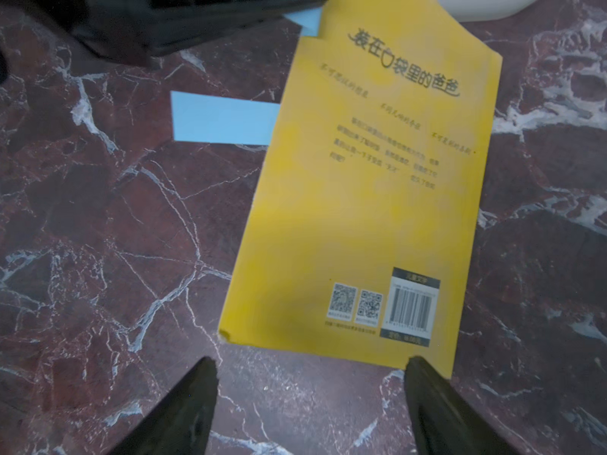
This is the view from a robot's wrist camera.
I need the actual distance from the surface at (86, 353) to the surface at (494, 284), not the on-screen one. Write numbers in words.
Thirty-one centimetres
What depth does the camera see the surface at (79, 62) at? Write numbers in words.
Twenty-five centimetres
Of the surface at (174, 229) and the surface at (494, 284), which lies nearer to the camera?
The surface at (494, 284)
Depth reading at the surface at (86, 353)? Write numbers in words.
Twenty-one centimetres
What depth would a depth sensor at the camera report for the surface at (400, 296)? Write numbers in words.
Fifteen centimetres
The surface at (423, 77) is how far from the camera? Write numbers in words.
Fifteen centimetres
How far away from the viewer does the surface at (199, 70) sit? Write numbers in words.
Twenty-three centimetres
